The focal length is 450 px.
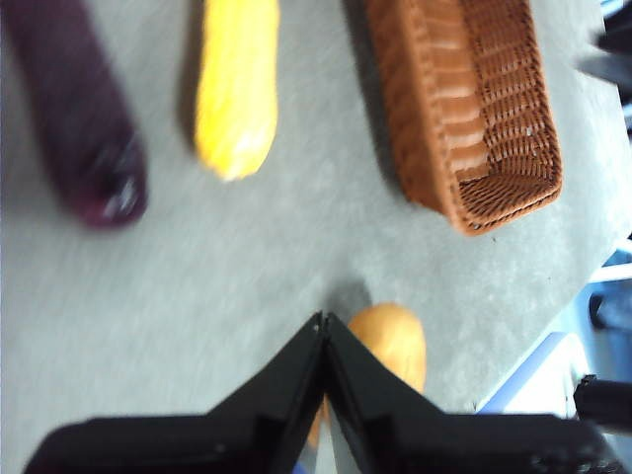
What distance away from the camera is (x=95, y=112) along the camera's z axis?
0.200 metres

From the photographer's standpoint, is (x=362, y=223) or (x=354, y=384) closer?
(x=354, y=384)

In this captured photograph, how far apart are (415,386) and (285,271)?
0.106m

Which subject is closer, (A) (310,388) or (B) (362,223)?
(A) (310,388)

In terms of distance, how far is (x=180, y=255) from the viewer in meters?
0.245

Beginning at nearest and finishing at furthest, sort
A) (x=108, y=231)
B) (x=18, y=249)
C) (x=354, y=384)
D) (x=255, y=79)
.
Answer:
(x=354, y=384)
(x=18, y=249)
(x=108, y=231)
(x=255, y=79)

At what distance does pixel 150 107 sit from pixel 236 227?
0.081 m

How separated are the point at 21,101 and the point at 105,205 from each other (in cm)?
6.6

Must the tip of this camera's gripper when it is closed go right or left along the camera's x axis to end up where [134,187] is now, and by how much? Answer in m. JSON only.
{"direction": "left", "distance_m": 0.087}

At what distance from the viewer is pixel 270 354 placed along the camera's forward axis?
0.899 ft

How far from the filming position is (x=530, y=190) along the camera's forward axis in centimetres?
40.1

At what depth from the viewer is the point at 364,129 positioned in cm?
35.1

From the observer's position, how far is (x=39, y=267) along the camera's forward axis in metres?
0.203

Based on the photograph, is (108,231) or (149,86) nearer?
(108,231)

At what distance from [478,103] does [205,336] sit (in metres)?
0.354

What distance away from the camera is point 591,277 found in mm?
604

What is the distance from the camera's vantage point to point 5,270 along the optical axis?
195mm

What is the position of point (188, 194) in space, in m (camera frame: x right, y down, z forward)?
(-0.076, -0.025, 0.253)

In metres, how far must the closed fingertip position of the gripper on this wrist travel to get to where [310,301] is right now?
0.166

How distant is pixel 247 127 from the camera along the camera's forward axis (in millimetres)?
238

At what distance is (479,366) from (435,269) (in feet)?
0.344

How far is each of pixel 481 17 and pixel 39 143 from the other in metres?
0.403

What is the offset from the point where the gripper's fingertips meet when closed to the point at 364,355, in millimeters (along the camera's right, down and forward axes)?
(9, 0, -31)

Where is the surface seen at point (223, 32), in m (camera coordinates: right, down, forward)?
(-0.054, -0.112, 0.244)

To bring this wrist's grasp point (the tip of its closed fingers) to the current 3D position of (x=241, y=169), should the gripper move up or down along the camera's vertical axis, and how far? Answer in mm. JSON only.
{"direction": "up", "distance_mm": 64}

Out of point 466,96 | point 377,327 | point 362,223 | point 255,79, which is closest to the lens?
point 255,79

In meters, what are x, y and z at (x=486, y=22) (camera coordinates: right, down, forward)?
(0.157, -0.208, 0.435)
